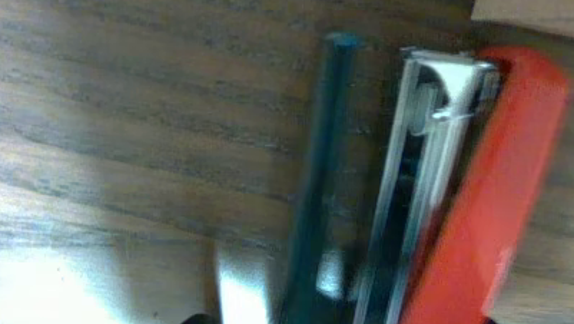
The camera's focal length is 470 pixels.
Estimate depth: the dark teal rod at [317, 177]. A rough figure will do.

~89 millimeters

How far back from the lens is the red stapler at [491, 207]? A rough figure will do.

~69 millimeters

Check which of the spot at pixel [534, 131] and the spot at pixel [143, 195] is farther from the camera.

the spot at pixel [143, 195]

